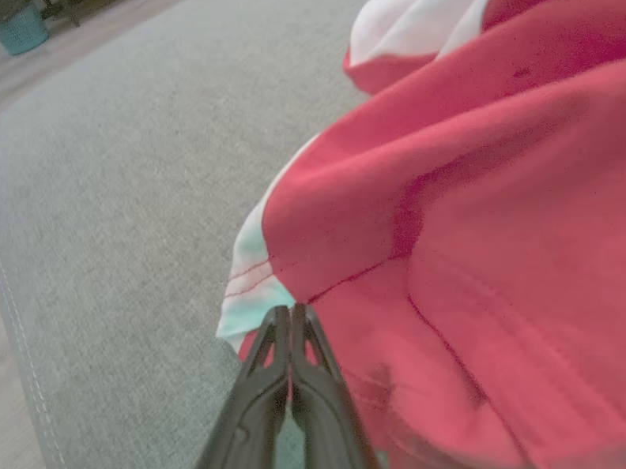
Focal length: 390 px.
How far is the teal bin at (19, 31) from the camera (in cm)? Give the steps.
Actual size ≈ 18.9 cm
Opposite edges: (0, 42), (42, 19)
Size in pixels = √((42 - 0)² + (42 - 19)²) = 48 px
Depth = focal length · actual size / size in pixels = 390 · 18.9 / 48 = 153.6 cm
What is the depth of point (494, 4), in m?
0.09
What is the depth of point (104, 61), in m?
0.31
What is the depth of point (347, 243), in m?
0.11
